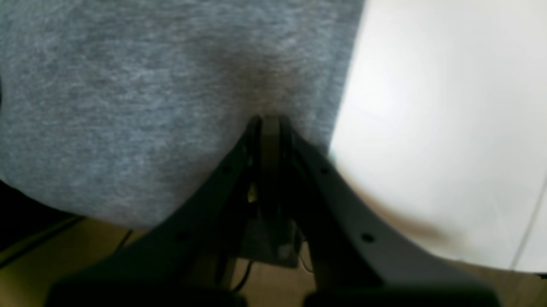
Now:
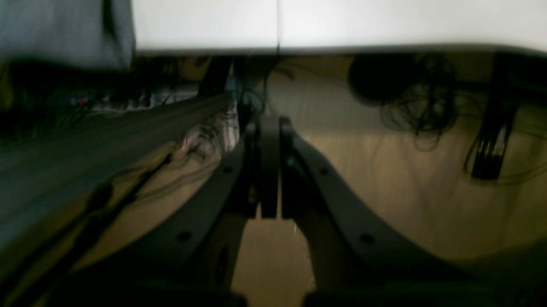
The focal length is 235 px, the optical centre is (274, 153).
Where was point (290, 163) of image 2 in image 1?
on the gripper
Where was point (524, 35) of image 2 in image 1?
out of view
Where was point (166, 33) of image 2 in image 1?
hidden
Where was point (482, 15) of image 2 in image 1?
out of view
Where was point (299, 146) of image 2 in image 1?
on the gripper
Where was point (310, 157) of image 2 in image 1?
on the gripper
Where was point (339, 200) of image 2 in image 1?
on the gripper
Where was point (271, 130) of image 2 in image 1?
on the gripper
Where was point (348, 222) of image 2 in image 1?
on the gripper
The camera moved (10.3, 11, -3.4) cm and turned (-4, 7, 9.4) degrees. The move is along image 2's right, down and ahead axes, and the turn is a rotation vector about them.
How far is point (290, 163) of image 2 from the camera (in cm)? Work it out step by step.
In image 1: it moves with the camera, so can't triangulate
Estimated depth ≈ 9.2 cm
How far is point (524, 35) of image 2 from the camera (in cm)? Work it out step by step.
In image 1: out of view, so can't triangulate
Estimated depth ≈ 15.7 cm
